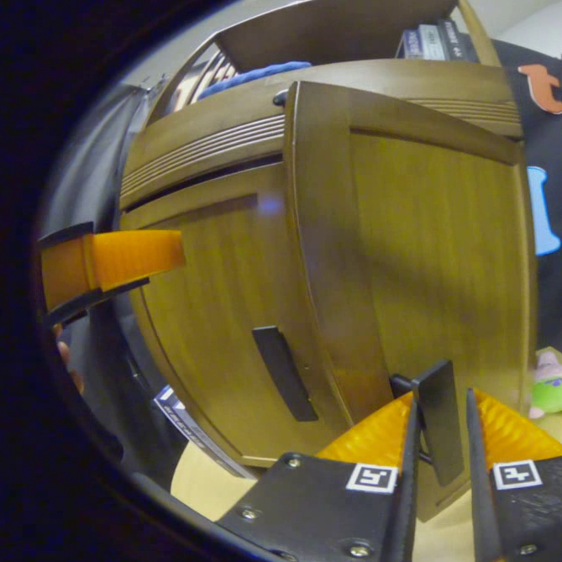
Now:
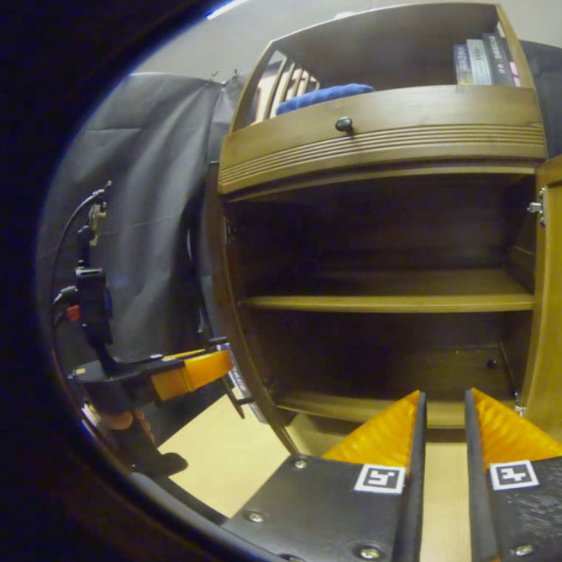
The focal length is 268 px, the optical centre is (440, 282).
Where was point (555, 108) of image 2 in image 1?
hidden
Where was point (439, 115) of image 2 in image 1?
[397, 88]
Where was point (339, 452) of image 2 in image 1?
on the gripper
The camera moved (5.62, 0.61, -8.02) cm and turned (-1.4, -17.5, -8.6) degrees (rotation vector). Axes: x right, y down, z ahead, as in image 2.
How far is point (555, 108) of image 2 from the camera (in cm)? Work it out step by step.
In image 1: hidden, so can't triangulate
Estimated depth ≈ 58.5 cm
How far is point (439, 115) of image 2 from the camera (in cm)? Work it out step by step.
In image 1: (397, 88)
Lens distortion: too large to triangulate
Estimated depth ≈ 28.2 cm
